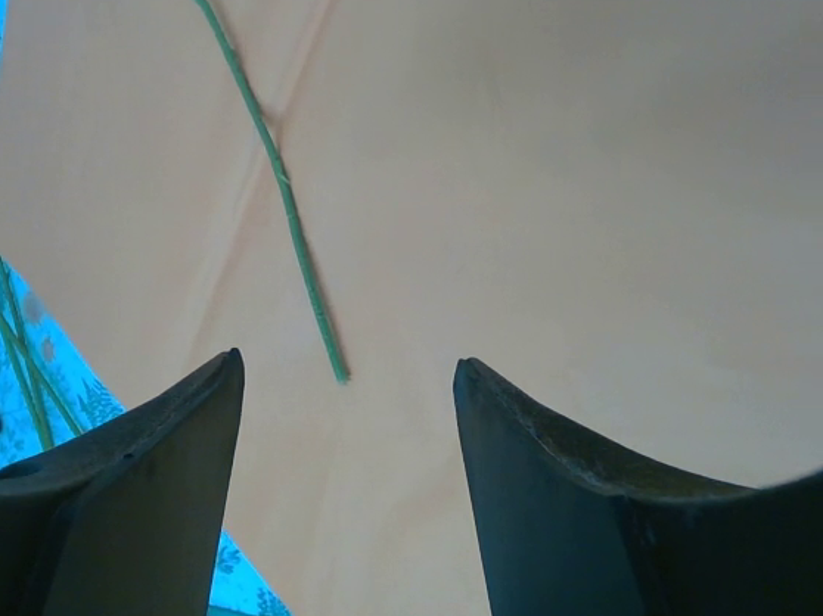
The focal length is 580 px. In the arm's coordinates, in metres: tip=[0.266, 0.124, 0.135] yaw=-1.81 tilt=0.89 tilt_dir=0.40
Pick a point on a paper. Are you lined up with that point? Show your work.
Paper: at (552, 152)
Spot straight below the gripper: (521, 294)
Error right in the image ~ 0.009 m
Error up in the image ~ 0.059 m
Image right, in the arm's axes = (cos(yaw), sin(yaw)) = (cos(-1.81), sin(-1.81)) = (-0.237, -0.972)
Image up, in the arm's axes = (-sin(yaw), cos(yaw)) = (0.972, -0.237)
Move = error right * image right + error up * image up = 0.009 * (-0.237, -0.972) + 0.059 * (0.972, -0.237) = (0.055, -0.023) m
Target = tip + move = (0.266, 0.124) + (0.055, -0.023) = (0.321, 0.101) m
Distance to move = sqrt(0.055**2 + (-0.023)**2) = 0.060 m
Lined up (within 0.02 m)? 0.060 >= 0.02, so no
